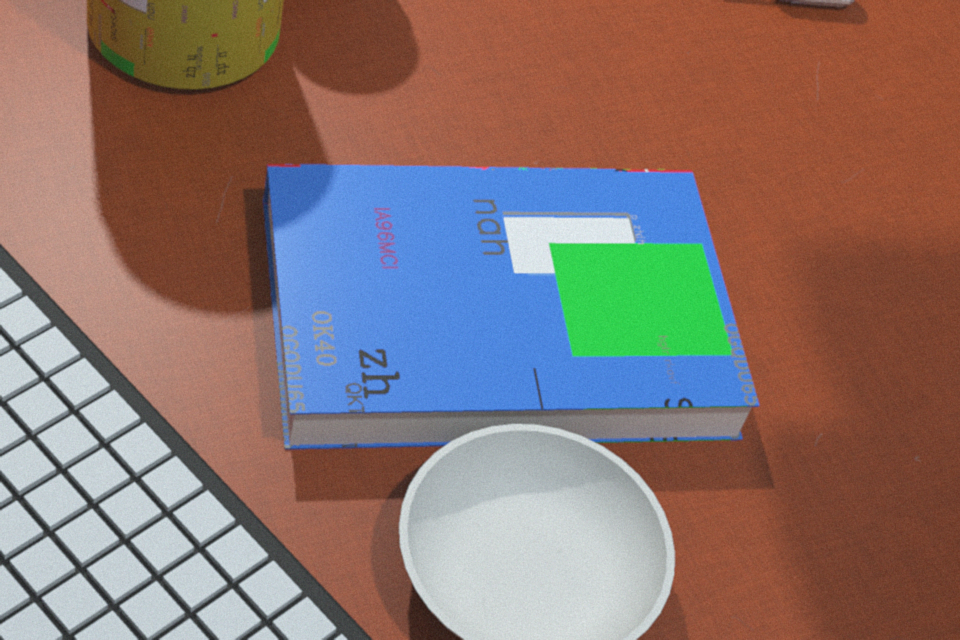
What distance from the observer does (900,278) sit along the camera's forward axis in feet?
2.646

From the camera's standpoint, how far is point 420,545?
65.9 centimetres

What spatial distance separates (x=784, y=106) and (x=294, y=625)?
387 millimetres

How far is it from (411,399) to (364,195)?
0.107 metres

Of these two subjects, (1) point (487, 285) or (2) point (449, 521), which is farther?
(1) point (487, 285)

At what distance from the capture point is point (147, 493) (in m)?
0.652

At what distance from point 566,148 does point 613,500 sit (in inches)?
7.95

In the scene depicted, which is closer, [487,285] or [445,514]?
[445,514]

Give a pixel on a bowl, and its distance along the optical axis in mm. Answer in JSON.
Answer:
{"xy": [536, 538], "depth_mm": 681}

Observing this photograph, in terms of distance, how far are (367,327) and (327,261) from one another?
3.7cm

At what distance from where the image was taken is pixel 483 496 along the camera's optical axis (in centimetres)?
68.6

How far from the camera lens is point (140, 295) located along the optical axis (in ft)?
2.381

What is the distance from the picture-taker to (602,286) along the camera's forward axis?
29.09 inches

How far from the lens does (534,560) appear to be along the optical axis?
2.212 feet

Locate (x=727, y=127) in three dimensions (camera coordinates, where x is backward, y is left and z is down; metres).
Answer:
(-0.849, -0.119, -0.093)

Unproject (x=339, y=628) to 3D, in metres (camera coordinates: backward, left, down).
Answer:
(-0.631, 0.050, 0.110)

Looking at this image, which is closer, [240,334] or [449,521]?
[449,521]

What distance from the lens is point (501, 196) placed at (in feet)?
2.497
